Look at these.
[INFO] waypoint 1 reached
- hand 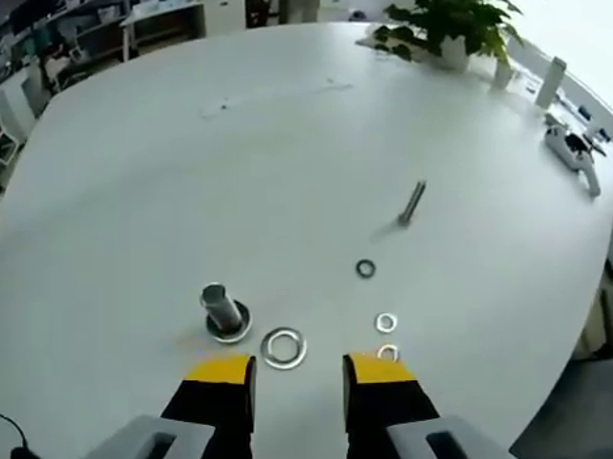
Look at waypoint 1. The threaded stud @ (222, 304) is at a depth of 164mm.
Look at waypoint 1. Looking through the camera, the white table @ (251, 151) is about 345mm away.
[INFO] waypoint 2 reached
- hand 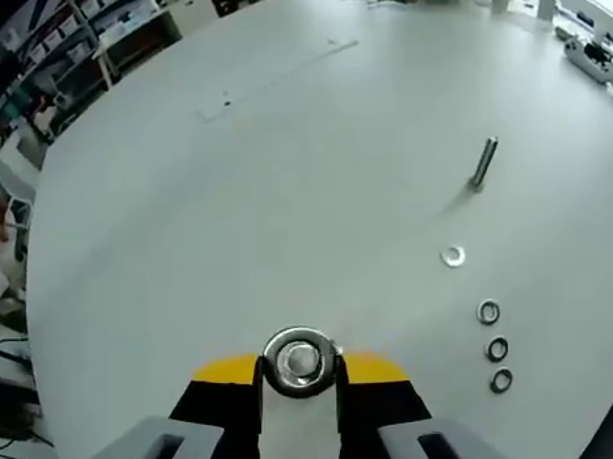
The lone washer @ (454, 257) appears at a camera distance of 202mm.
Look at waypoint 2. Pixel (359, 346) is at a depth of 187mm.
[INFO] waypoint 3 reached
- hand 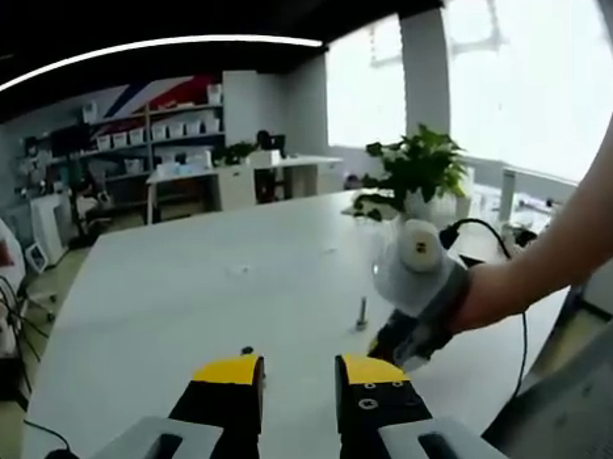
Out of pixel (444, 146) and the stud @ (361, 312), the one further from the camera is pixel (444, 146).
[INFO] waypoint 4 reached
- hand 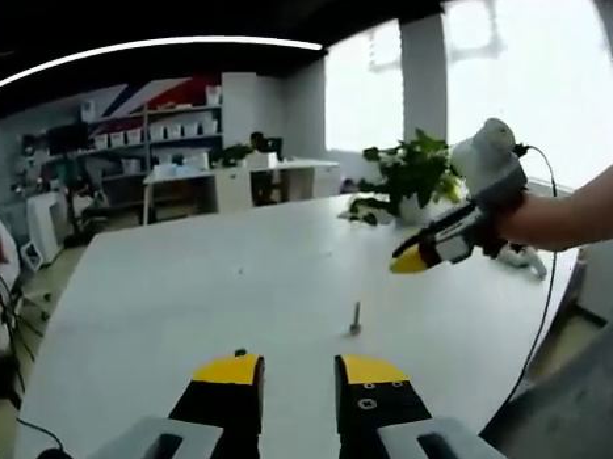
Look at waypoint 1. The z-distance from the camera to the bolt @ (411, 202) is 260mm.
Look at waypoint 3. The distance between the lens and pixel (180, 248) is 794mm.
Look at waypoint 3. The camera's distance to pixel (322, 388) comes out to 326mm.
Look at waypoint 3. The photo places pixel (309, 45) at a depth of 4029mm.
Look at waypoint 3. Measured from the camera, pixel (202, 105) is 4970mm away.
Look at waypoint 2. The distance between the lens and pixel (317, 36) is 446mm.
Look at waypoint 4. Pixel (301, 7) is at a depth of 2965mm.
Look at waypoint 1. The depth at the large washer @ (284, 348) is 206mm.
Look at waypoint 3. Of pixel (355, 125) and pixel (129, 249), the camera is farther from pixel (355, 125).
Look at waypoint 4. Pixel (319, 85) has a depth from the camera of 4543mm.
